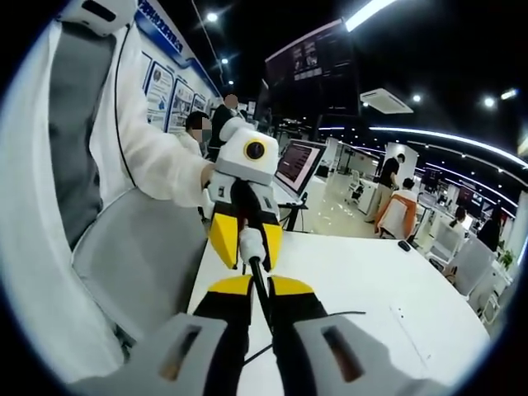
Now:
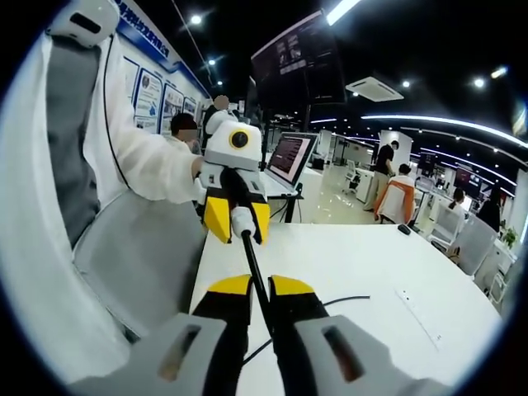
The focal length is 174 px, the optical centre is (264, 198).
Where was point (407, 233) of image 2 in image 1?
[407, 249]
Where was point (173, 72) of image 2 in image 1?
[185, 67]
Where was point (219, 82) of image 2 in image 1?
[231, 82]
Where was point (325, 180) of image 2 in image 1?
[328, 188]
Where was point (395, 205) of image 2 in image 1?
[396, 219]
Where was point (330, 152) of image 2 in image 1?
[335, 160]
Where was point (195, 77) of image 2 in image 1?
[207, 75]
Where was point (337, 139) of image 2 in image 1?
[343, 147]
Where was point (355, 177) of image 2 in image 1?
[358, 188]
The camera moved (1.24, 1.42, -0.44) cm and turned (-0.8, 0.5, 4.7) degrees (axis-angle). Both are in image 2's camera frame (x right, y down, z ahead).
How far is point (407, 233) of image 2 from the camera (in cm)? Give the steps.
In image 1: (407, 249)
Lens distortion: too large to triangulate
Depth by eye ≈ 75.1 cm
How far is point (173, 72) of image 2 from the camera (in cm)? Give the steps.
In image 1: (185, 67)
Lens distortion: too large to triangulate
Depth by eye ≈ 188.5 cm
